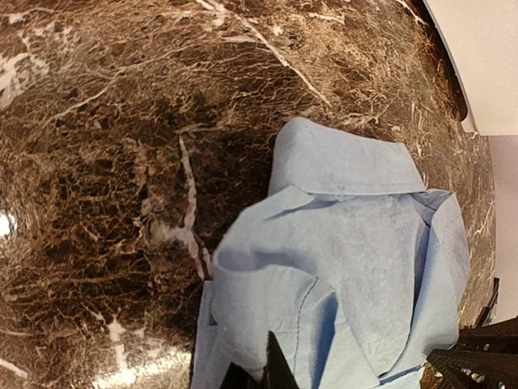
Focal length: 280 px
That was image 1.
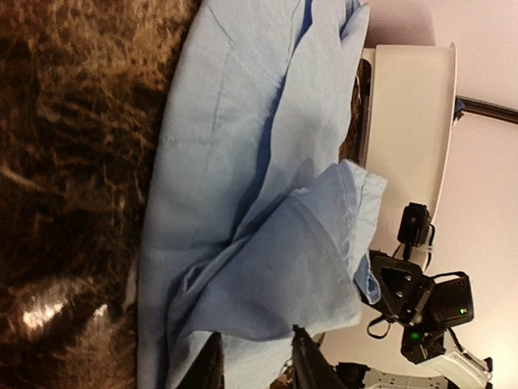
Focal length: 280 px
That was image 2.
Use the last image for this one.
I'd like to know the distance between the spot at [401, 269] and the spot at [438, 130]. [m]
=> 0.264 metres.
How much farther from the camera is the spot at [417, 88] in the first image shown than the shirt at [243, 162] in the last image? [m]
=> 0.121 metres.
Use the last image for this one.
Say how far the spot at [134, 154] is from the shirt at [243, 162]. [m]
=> 0.057 metres.
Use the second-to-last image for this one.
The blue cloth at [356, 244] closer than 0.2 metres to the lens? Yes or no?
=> Yes.
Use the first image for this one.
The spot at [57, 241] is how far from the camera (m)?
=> 0.099 metres.
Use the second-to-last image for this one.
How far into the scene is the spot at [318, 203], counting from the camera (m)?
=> 0.137 metres.
